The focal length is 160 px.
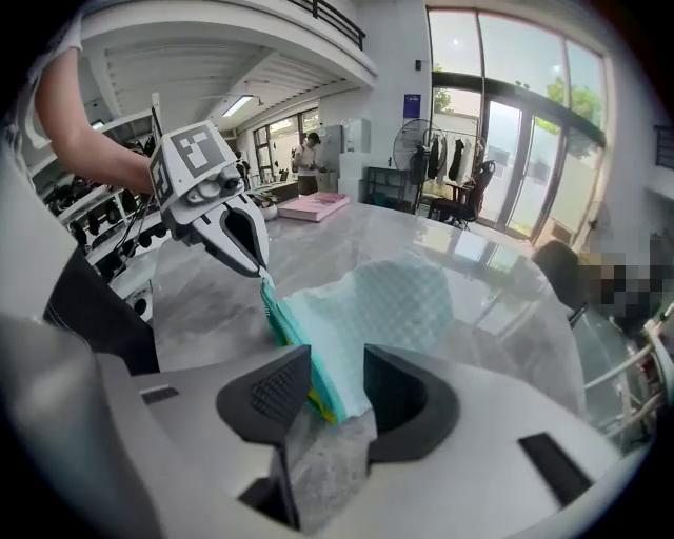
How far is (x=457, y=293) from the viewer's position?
22.6cm

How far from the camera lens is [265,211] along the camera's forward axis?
1.513ft

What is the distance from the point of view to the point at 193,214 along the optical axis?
0.434 feet

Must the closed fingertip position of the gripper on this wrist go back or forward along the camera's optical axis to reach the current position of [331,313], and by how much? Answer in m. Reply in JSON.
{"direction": "forward", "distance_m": 0.070}

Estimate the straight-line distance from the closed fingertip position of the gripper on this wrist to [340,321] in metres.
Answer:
0.065

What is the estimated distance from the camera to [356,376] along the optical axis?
0.131 metres

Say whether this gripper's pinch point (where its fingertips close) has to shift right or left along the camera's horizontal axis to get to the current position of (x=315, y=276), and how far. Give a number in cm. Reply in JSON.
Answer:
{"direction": "left", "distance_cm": 3.0}

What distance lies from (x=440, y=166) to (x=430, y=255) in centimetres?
277.2

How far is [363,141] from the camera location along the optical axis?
2.551m

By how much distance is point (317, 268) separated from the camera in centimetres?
28.1

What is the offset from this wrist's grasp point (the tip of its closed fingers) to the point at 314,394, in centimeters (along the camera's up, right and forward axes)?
(-6.9, -1.5, 1.9)

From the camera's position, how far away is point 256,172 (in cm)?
466.3

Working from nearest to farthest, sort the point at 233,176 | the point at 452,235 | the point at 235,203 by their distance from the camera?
1. the point at 233,176
2. the point at 235,203
3. the point at 452,235

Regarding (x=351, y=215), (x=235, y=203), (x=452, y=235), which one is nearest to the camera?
(x=235, y=203)

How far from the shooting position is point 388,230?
1.341 ft

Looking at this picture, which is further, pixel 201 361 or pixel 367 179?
pixel 367 179

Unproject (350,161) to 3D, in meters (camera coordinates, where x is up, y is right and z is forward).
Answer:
(2.017, 0.248, 2.744)

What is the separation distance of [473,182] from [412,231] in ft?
7.962

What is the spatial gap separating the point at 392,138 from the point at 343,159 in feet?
3.302

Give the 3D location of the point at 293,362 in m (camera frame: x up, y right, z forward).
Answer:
(-0.056, -0.025, 0.082)

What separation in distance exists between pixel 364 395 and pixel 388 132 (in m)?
3.548

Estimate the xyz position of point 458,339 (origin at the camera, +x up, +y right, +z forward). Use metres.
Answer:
(-0.095, 0.155, 0.163)

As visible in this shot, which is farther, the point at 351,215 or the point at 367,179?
the point at 367,179

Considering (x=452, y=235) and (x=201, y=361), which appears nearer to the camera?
(x=201, y=361)

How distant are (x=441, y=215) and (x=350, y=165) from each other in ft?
6.263

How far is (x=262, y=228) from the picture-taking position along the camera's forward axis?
0.687ft

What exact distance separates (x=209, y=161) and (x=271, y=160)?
567.0 cm
